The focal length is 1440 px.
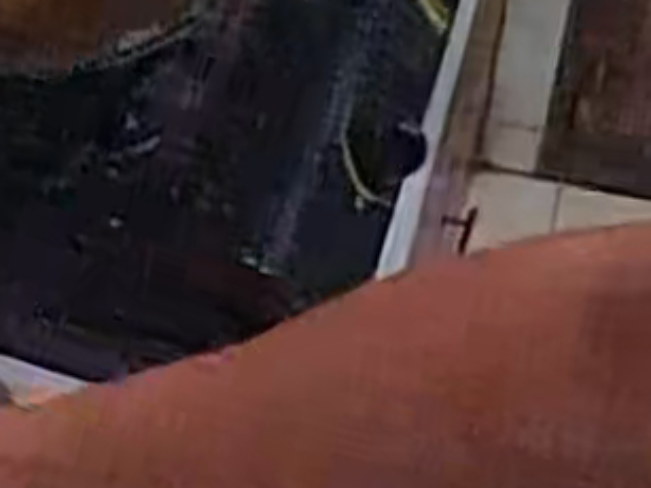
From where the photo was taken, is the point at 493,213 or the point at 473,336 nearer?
the point at 473,336

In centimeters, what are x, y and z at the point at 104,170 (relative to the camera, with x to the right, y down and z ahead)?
(-11.0, -3.6, 71.5)

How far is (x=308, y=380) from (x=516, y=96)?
140.3 cm

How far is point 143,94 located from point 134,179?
49 mm

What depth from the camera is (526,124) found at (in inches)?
74.20

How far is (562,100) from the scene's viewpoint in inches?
73.05

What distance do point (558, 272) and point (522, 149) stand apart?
4.917 feet

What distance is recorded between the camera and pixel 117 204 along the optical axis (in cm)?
71.2

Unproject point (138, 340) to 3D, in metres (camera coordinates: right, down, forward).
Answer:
(-0.096, 0.050, 0.742)

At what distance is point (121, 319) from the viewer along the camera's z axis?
2.414 ft

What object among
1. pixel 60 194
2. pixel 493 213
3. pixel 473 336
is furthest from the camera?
pixel 493 213

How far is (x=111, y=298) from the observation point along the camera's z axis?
0.73 meters

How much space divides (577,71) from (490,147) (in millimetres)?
156

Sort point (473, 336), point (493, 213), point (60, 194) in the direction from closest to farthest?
1. point (473, 336)
2. point (60, 194)
3. point (493, 213)

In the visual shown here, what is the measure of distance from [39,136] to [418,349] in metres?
0.31

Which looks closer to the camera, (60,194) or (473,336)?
(473,336)

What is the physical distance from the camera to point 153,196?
724mm

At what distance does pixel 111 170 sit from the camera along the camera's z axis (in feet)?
2.36

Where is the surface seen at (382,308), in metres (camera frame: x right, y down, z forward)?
(0.018, 0.020, 0.467)

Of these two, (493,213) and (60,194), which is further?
(493,213)

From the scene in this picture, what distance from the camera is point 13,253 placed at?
725 millimetres

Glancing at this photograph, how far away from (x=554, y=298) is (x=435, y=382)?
0.159 ft

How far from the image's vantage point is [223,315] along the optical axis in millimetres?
734
